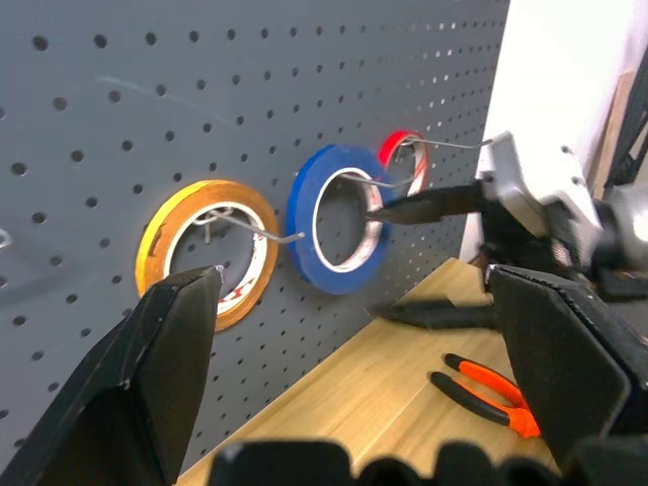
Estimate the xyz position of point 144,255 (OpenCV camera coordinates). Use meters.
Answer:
(-0.096, 0.005, 0.215)

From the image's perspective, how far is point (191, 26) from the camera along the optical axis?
7.90 inches

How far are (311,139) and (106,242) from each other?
153mm

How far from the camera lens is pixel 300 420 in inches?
14.40

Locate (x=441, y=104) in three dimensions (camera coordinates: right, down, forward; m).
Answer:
(0.122, -0.144, 0.406)

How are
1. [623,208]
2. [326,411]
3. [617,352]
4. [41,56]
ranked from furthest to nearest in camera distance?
[326,411], [623,208], [41,56], [617,352]

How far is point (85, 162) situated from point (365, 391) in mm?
319

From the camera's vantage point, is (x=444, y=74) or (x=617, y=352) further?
(x=444, y=74)

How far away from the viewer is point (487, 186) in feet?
0.749

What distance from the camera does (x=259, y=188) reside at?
0.267 metres

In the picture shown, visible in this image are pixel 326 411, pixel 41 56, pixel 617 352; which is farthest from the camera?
pixel 326 411

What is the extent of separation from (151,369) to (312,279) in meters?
0.235

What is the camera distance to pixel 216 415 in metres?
0.322

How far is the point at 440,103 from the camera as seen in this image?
404mm

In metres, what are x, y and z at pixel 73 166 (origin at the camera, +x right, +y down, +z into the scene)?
(-0.115, -0.037, 0.182)

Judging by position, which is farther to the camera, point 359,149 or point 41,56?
point 359,149

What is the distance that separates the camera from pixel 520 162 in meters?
0.171

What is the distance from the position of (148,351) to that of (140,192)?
0.547 feet

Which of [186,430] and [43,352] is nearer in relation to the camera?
[186,430]

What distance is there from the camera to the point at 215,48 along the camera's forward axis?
213 millimetres

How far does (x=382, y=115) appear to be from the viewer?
1.116 feet

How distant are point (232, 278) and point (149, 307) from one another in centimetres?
20.1

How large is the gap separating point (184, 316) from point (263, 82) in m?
0.200
